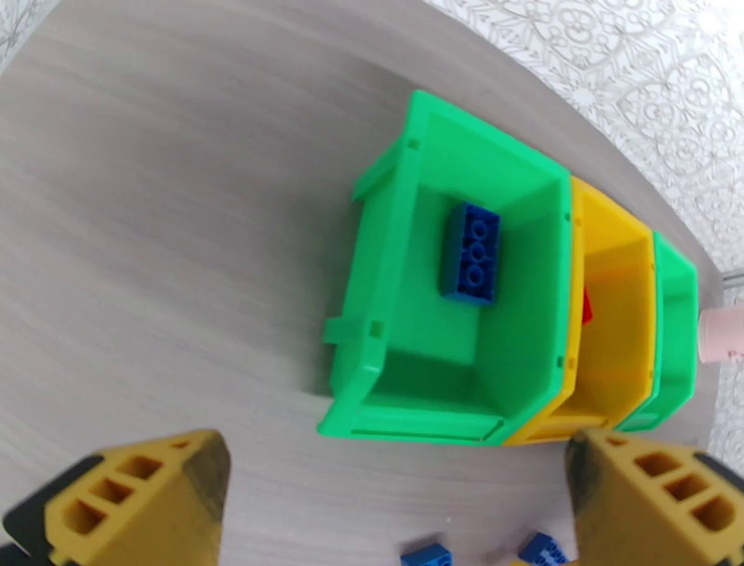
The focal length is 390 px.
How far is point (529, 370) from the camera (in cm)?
21.3
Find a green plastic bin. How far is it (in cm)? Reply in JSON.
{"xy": [430, 368], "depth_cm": 25.0}
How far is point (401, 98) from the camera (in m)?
0.281
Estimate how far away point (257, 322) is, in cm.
21.2
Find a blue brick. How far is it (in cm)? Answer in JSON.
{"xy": [540, 551], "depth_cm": 24.8}
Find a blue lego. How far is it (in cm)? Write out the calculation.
Location: (473, 226)
Opposite edges: (465, 302), (475, 204)
Size in the image = sqrt((475 - 465)^2 + (302 - 204)^2) = 99 px
Physical size: about 6.7 cm
Depth = focal length * physical size / size in the image = 390 * 6.7 / 99 = 26.4 cm
